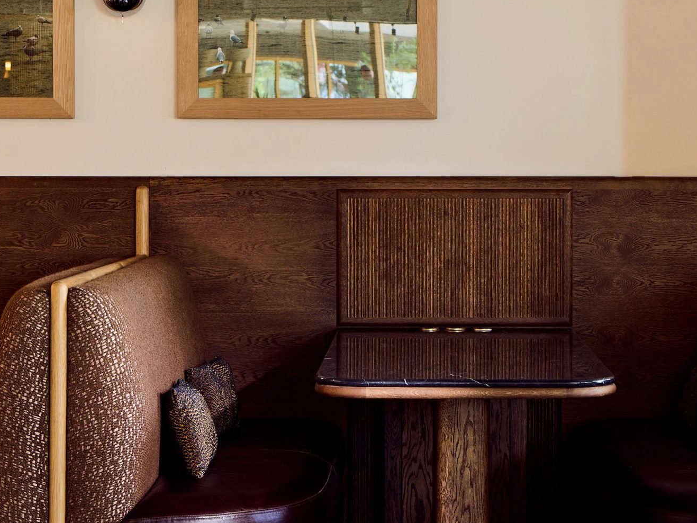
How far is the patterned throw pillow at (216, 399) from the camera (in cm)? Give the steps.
Opposite edges: (198, 365), (235, 426)
Real size ~ 22.7 cm
Size in the image = sqrt((235 - 198)**2 + (426 - 365)**2) = 71 px
Focal length ~ 1120 px
Depth = focal length * real size / size in the image = 1120 * 22.7 / 71 = 358.1 cm
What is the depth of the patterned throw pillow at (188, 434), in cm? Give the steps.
Opposite edges: (175, 384), (206, 471)
Real size ~ 26.0 cm
Size in the image = sqrt((206 - 175)**2 + (471 - 384)**2) = 92 px
Depth = focal length * real size / size in the image = 1120 * 26.0 / 92 = 316.5 cm
